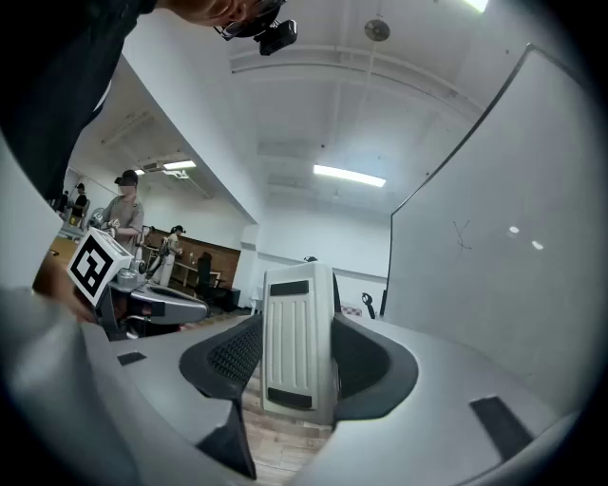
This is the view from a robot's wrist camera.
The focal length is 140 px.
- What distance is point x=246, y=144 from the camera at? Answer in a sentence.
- Point x=246, y=144 has a depth from the camera of 2.25 metres.
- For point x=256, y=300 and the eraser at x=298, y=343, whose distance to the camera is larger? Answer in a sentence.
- Of point x=256, y=300 and the eraser at x=298, y=343, the one sitting further away is point x=256, y=300.
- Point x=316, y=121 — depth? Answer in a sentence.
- The distance from the camera to point x=316, y=121 is 1.98 metres.
